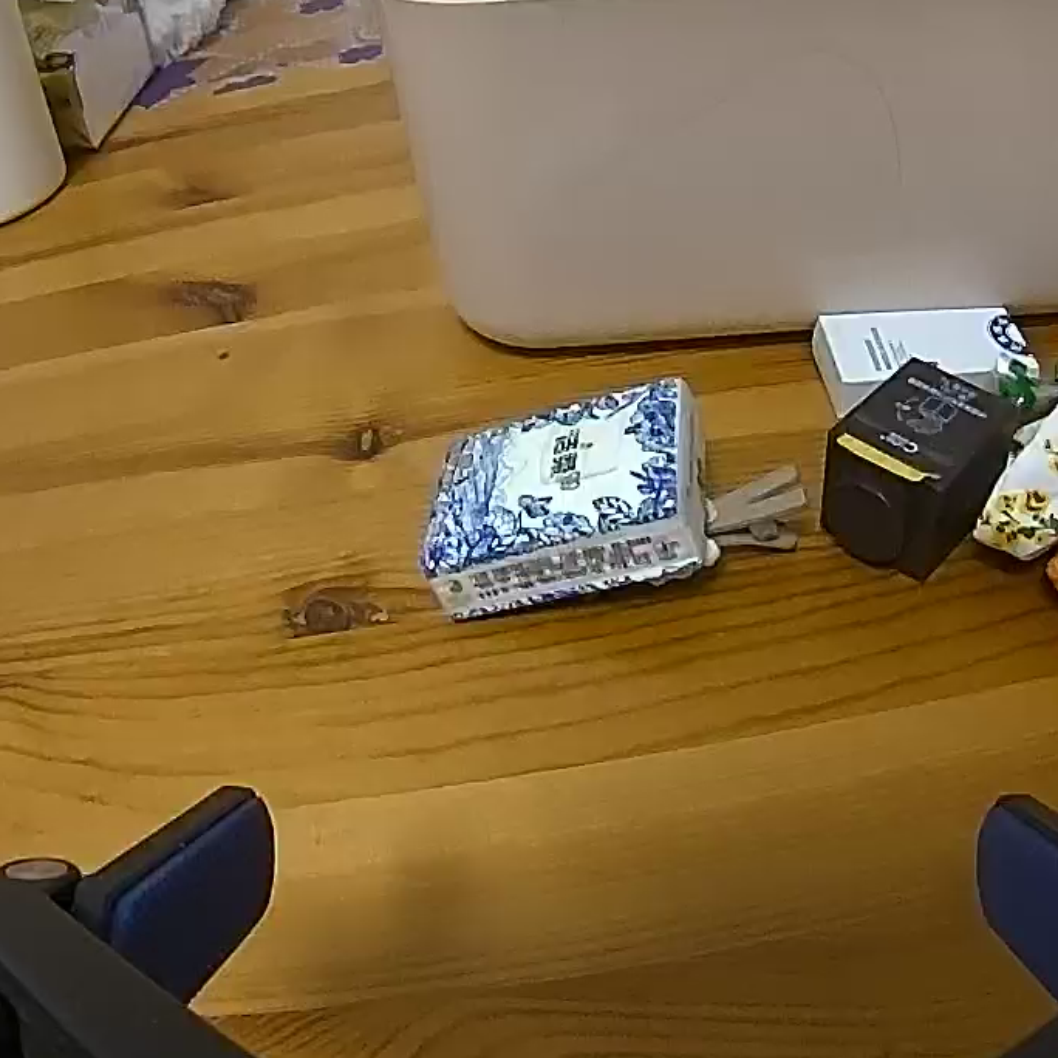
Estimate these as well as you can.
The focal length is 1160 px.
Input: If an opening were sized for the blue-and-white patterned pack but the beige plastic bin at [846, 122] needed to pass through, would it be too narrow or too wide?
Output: too narrow
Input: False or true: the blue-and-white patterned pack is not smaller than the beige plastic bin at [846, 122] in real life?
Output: false
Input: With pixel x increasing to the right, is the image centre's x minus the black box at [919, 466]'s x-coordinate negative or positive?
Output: negative
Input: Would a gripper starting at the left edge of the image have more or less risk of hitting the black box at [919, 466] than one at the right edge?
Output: less
